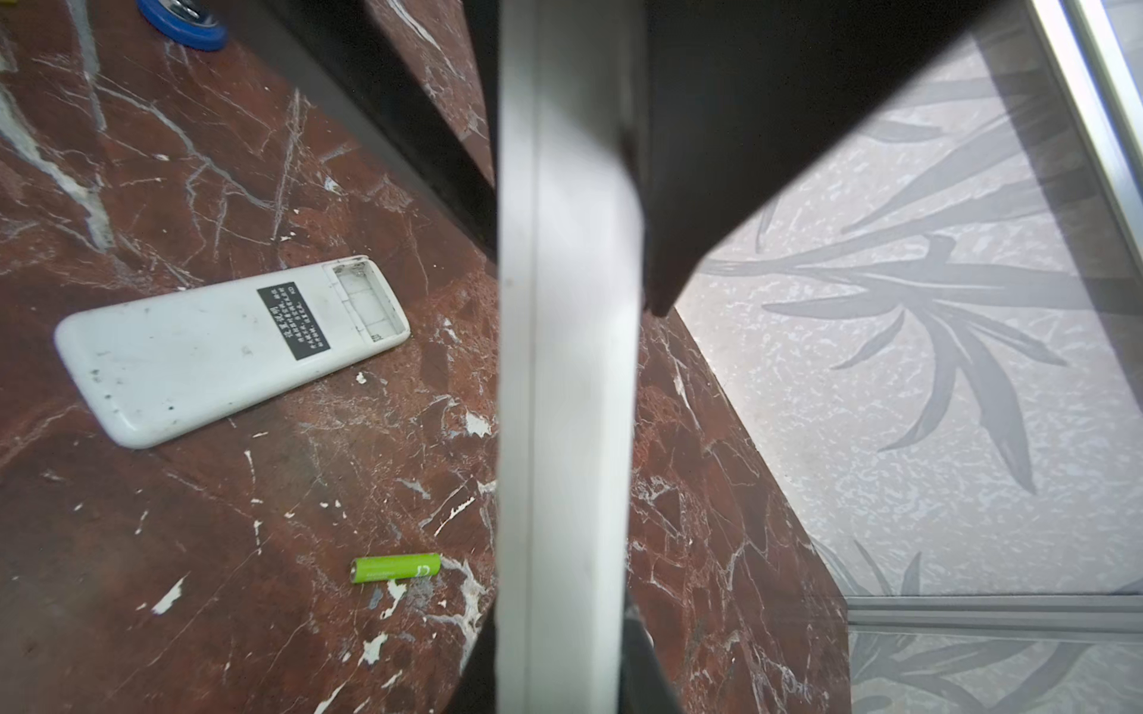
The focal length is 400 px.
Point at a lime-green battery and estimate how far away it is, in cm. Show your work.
Location: (383, 566)
Opposite edges: (350, 571), (440, 561)
Span in the image = √((440 - 350)² + (571 - 561)²) = 91 px
Actual span ≈ 4.3 cm
Depth = focal length · actual span / span in the image = 400 · 4.3 / 91 = 18.9 cm
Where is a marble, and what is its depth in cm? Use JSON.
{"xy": [180, 598], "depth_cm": 15.4}
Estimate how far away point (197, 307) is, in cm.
17.6
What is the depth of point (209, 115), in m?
0.22
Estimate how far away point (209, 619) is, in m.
0.16
